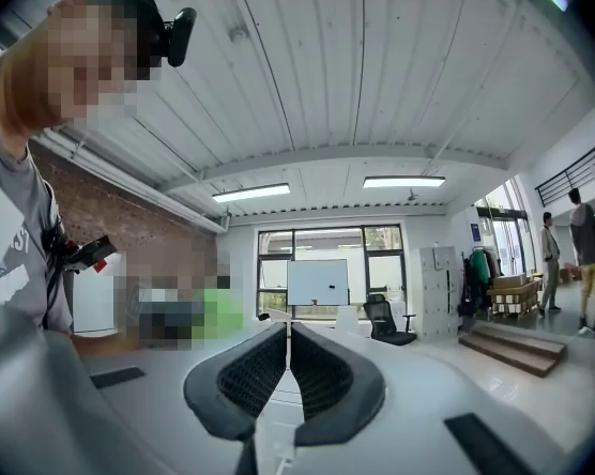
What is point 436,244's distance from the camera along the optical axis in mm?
2791

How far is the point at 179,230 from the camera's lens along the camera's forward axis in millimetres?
2837

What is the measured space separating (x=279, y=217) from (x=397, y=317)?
10.624 feet

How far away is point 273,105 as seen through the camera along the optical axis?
1320 mm

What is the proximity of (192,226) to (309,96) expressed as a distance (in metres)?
3.337

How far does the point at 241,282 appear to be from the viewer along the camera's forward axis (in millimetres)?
3713

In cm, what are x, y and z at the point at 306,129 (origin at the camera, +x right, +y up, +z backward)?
(11.3, 119.6, -163.5)

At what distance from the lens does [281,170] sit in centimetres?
234.3

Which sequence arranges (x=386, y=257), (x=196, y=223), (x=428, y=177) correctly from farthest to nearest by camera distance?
(x=386, y=257) > (x=196, y=223) > (x=428, y=177)

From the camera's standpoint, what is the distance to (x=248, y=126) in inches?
60.81

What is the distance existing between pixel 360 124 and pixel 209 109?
156.7cm

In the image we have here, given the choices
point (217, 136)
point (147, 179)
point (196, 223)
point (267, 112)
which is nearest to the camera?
point (267, 112)

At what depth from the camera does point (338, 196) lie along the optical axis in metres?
3.147

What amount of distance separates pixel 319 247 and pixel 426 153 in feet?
9.259

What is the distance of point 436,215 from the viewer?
11.017 feet

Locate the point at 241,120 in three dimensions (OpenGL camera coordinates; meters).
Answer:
(-0.571, 1.244, -1.453)

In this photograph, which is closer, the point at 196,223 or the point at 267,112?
the point at 267,112

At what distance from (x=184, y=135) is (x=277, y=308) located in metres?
3.807

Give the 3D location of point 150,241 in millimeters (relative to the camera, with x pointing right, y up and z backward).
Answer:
(-2498, -33, -2155)

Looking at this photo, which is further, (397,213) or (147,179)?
(397,213)

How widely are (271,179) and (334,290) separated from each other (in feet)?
7.691

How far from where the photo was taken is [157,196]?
78.87 inches
